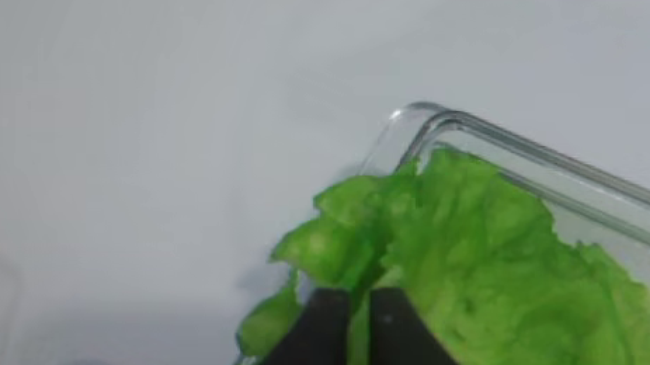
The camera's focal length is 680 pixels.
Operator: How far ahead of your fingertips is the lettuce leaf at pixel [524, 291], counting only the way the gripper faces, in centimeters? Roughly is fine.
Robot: Around 5 cm to go.
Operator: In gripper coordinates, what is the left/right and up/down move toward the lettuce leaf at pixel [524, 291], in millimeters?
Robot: Move the gripper 44 mm right and 21 mm down.
